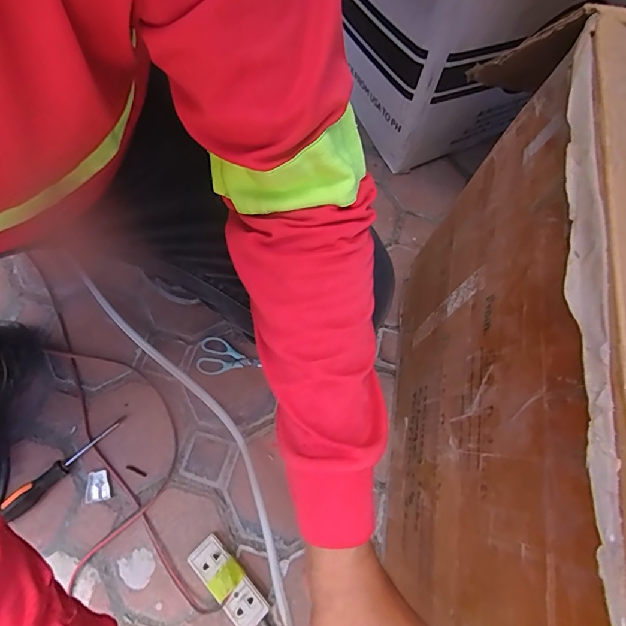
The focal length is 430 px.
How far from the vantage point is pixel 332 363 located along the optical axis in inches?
10.52

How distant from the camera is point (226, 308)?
39.0 centimetres

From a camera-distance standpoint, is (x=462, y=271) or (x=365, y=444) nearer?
(x=365, y=444)

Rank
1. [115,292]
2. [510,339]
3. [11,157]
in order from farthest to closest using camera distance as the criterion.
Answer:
[115,292] → [510,339] → [11,157]

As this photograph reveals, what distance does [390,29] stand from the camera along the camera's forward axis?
588 millimetres

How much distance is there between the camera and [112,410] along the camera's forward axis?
64.4cm

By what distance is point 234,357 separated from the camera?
2.200ft

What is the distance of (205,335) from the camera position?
68.5 cm

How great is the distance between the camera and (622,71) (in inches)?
11.54

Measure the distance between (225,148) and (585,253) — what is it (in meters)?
0.213

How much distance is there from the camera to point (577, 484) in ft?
0.759

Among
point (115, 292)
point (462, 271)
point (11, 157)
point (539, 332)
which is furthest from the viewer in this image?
point (115, 292)

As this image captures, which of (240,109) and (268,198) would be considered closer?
(240,109)

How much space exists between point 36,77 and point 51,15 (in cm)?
2.9

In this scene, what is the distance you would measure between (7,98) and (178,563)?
593mm

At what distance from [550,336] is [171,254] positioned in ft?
1.003

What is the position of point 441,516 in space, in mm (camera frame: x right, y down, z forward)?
(111, 175, 386)

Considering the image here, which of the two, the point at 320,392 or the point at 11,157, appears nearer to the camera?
the point at 11,157

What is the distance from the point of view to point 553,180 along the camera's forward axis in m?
0.297

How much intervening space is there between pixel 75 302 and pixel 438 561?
616 mm

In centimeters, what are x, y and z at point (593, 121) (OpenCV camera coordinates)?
(18.0, -12.3, 27.2)

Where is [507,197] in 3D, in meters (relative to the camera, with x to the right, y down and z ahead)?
(0.174, -0.104, 0.381)

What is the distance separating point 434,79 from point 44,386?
0.731 m
